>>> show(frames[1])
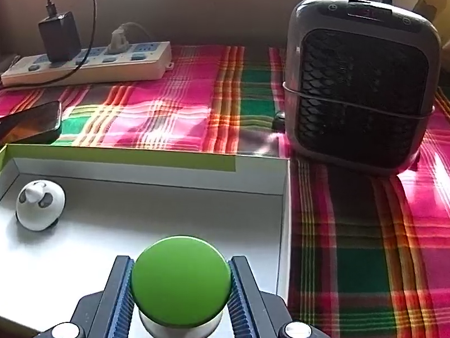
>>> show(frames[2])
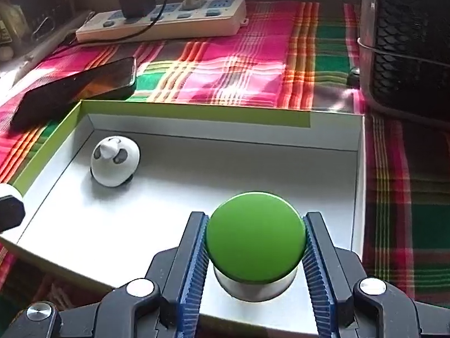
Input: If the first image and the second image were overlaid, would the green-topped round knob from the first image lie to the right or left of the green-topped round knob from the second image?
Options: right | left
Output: left
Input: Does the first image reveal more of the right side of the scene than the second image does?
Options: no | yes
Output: yes
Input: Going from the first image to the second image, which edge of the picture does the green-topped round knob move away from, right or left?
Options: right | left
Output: left
